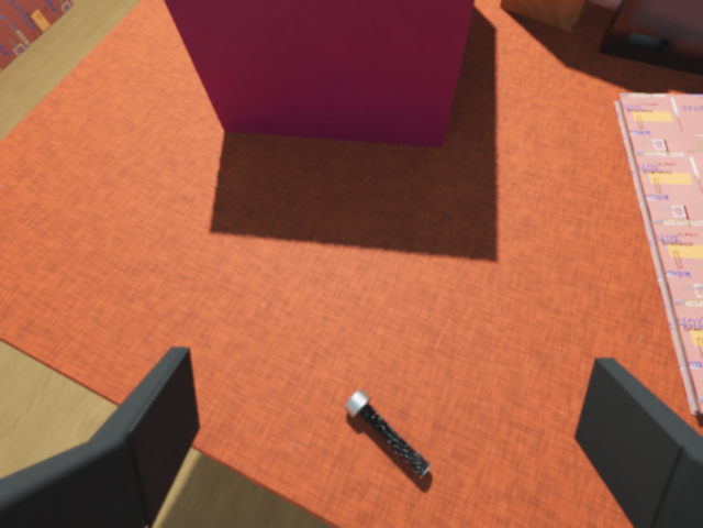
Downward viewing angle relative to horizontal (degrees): 65 degrees
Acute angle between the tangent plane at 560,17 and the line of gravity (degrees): 0 degrees
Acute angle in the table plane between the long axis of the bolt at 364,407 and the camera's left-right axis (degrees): 44 degrees
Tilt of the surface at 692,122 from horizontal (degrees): 0 degrees
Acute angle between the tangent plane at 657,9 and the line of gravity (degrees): 0 degrees
